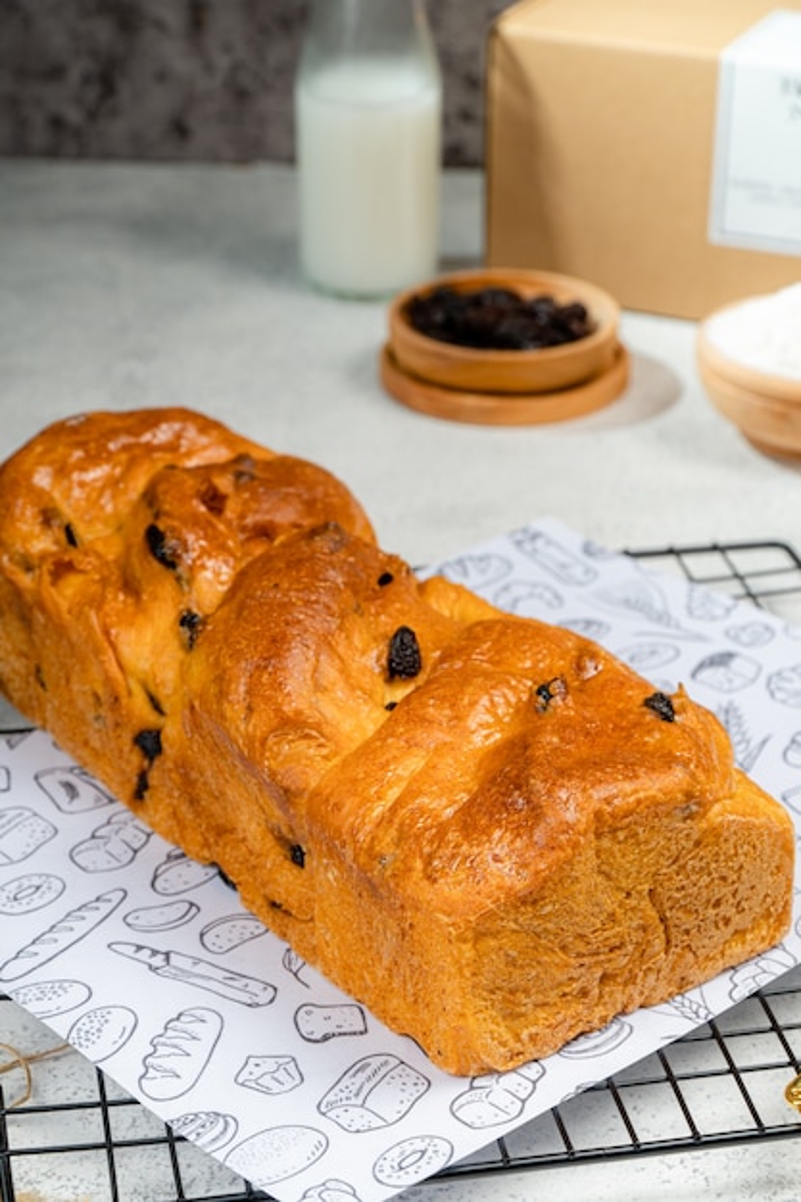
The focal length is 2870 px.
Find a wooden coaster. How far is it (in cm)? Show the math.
Position in the image: (506, 402)
Edge pixels: (387, 390), (617, 396)
Apparent span = sqrt((617 - 387)^2 + (396 - 390)^2) = 230 px
True span ≈ 9.8 cm
Distance = focal length * true span / apparent span = 2870 * 9.8 / 230 = 122.3 cm
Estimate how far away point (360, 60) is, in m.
1.273
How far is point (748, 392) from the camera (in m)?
1.145
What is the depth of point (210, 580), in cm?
92.9
